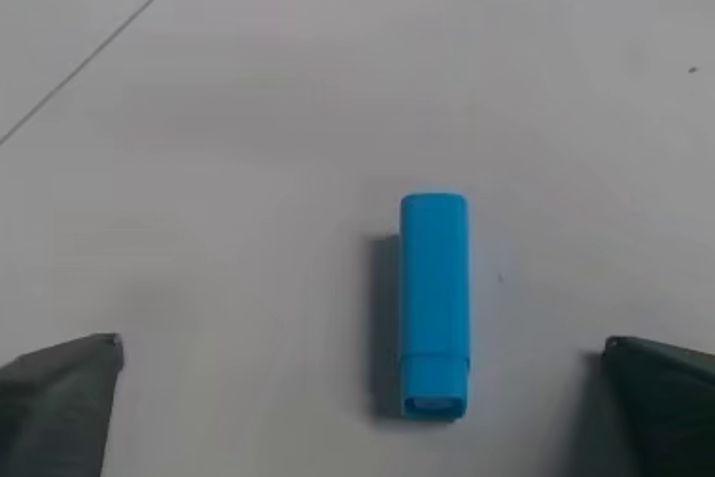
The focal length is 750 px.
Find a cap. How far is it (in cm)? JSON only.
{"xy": [437, 307], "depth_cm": 10.3}
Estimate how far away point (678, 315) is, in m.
0.11
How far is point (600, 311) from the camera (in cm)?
11.2
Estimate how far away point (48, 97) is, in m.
0.16
